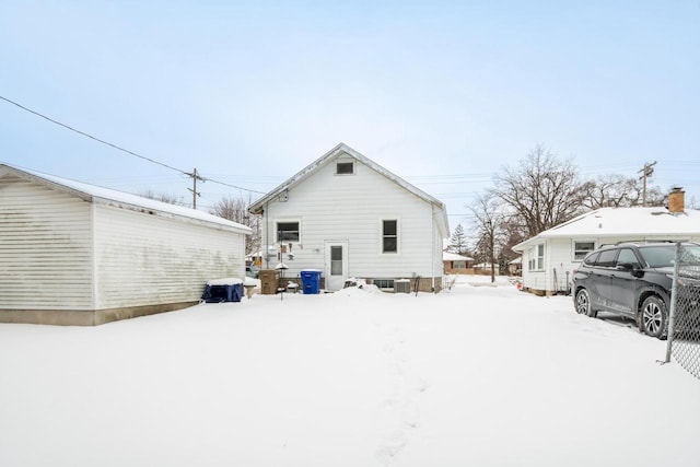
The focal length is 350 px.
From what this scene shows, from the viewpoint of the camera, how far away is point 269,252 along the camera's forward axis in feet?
50.6

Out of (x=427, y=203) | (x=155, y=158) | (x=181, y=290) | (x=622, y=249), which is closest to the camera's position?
(x=622, y=249)

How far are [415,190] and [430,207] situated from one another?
968 mm

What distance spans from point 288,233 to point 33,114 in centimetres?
1042

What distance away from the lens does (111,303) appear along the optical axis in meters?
8.67

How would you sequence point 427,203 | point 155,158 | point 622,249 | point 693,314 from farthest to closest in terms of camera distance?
point 155,158 > point 427,203 > point 622,249 > point 693,314

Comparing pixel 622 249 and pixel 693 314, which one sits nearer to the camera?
pixel 693 314

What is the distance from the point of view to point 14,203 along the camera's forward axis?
889 centimetres

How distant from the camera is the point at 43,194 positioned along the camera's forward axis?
8.74 metres

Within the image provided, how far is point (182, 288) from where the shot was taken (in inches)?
435

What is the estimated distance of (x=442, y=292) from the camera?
17.6m

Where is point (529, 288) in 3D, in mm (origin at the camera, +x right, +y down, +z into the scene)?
(10874, 3305, 21078)

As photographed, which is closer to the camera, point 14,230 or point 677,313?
point 677,313

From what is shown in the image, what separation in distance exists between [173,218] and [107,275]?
254cm

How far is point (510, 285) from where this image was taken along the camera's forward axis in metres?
30.8

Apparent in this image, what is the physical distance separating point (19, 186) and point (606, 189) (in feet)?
170

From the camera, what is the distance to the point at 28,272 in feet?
28.7

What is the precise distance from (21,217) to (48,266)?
1514 mm

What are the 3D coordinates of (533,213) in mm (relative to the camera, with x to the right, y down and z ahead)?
(19731, -2120, 37562)

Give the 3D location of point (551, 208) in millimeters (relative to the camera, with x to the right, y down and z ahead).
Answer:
(21101, -2630, 36469)

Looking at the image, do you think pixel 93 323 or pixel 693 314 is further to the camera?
pixel 93 323

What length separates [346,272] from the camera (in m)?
15.0

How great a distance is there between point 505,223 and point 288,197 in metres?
35.3
